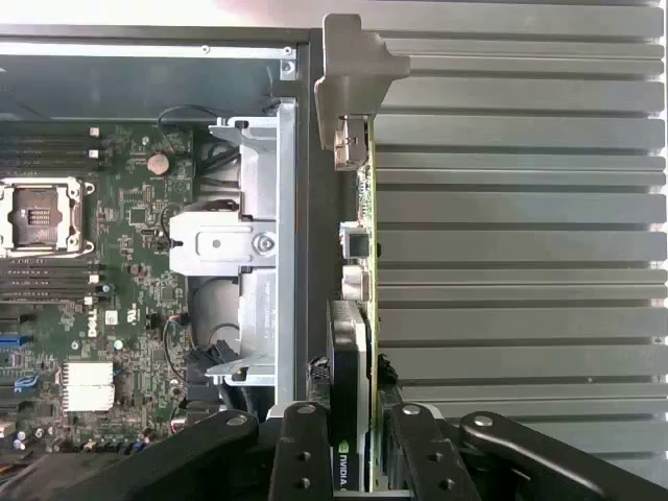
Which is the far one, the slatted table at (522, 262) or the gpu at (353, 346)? The slatted table.
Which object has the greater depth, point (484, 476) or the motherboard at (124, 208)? The motherboard at (124, 208).
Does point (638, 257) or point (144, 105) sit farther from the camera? Point (638, 257).
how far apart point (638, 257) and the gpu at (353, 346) Roughly 37.6 cm.
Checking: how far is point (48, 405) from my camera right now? Roughly 35.3 cm.
